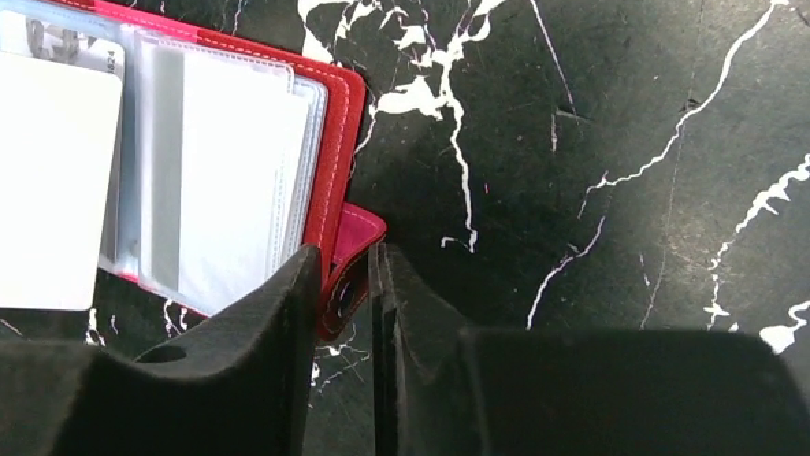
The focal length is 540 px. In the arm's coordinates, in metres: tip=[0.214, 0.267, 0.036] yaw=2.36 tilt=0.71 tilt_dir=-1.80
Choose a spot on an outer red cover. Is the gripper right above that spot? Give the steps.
Outer red cover: at (364, 229)
Spot straight below the gripper: (369, 232)
Gap right in the picture ≈ -0.001 m
Gap up in the picture ≈ 0.000 m
Picture right, in the arm's axes = (cos(yaw), sin(yaw)) = (cos(2.36), sin(2.36)) = (-0.710, 0.704)
Picture up, in the arm's axes = (-sin(yaw), cos(yaw)) = (-0.704, -0.710)
Move = gap right * picture right + gap up * picture up = -0.001 * (-0.710, 0.704) + 0.000 * (-0.704, -0.710) = (0.001, -0.001) m
New position = tip + move = (0.214, 0.267) + (0.001, -0.001) = (0.215, 0.266) m
Distance to move = sqrt(0.001^2 + (-0.001)^2) = 0.001 m
Lined up (within 0.02 m)? 0.001 < 0.02, so yes
